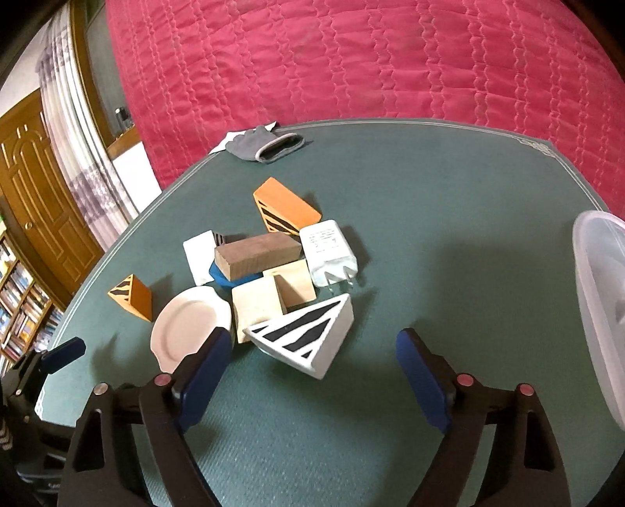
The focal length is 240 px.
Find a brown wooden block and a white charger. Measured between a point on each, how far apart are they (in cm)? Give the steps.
Brown wooden block: at (257, 254), depth ≈ 15.7 cm
White charger: at (333, 263), depth ≈ 14.7 cm
Gap in the image plane ≈ 4.9 cm
Depth gap = 15.7 - 14.7 = 1.0 cm
Total distance = √(gap in the image plane² + depth gap²) = √(4.9² + 1.0²) = 5.0 cm
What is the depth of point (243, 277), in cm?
15.7
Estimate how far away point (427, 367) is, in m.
0.076
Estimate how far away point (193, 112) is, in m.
0.515
